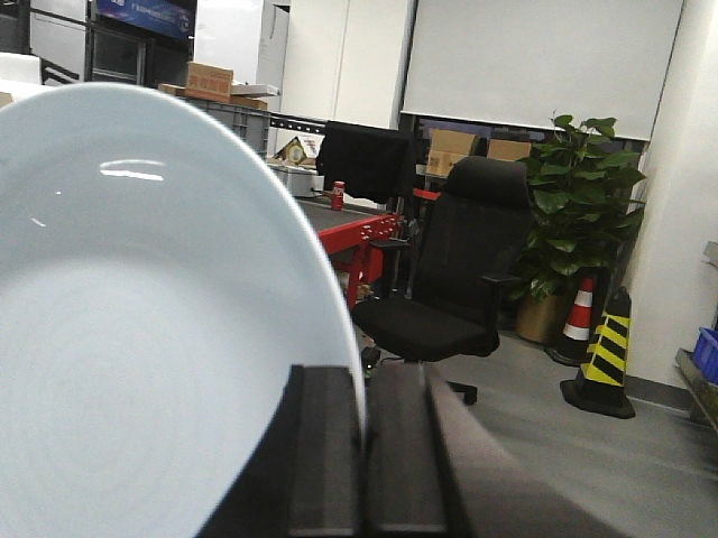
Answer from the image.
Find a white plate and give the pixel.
(147, 337)
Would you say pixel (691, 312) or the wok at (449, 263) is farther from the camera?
wok not visible
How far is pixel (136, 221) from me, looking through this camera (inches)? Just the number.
6.7
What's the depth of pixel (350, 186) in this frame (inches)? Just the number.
106.9
